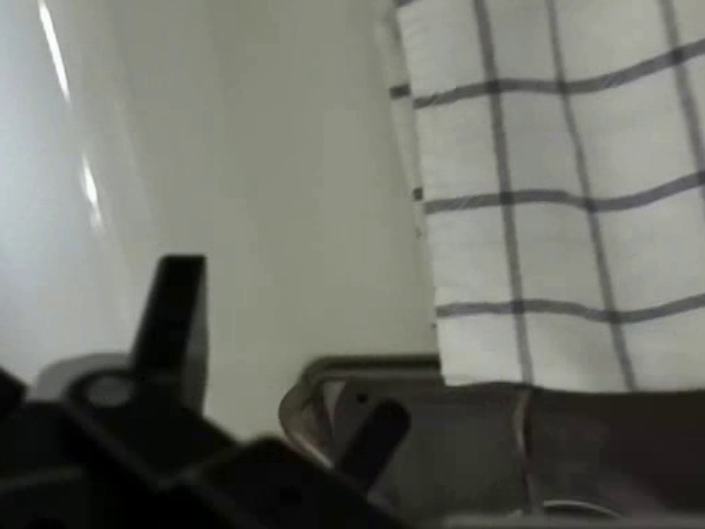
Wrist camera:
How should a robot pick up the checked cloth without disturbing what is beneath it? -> Pinch a loose edge of the fabric gently and lift it slowly straight up.
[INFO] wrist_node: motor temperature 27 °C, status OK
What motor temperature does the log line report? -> The log line reports a motor temperature of 27 °C.
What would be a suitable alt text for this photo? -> A dark robot gripper near a white cloth with grey checks, which hangs over the edge of a dark, round-cornered recess in a pale surface.
How far off is the spot seen at (x=280, y=146) from whoever took this picture? No need to be exact. -> 399 mm from the camera.
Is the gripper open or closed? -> The gripper is open, with its two dark fingers spread apart.
